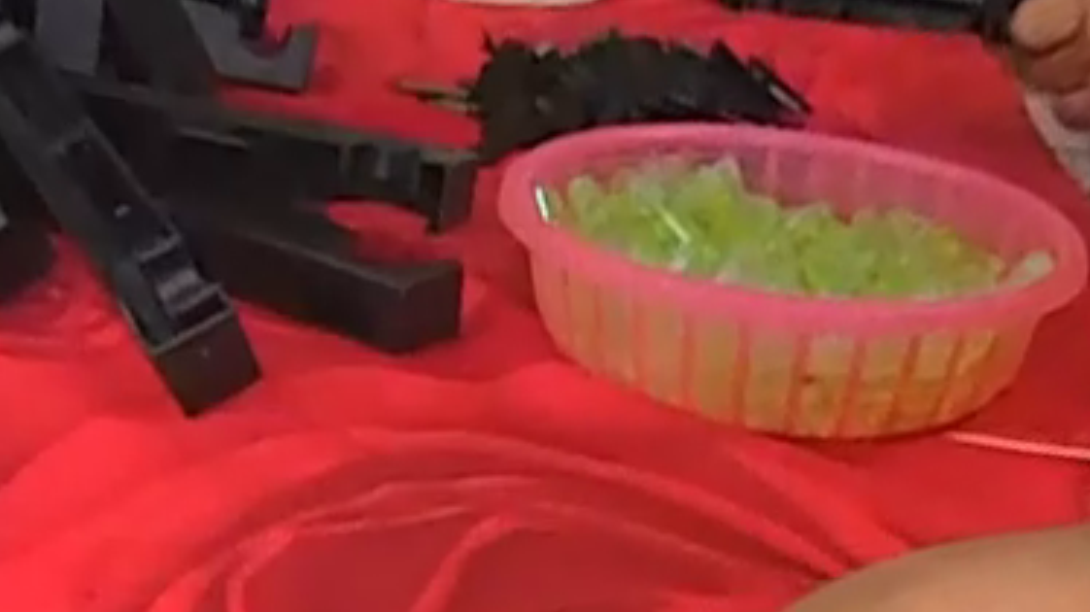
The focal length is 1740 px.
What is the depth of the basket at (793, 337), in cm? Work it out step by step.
Endpoints: (497, 190), (1086, 286)
Real span ≈ 18.5 cm
Span in pixels = √((1086 − 497)² + (286 − 190)²) = 597 px
Distance from the camera = focal length × real span / span in pixels = 1740 × 18.5 / 597 = 53.9 cm
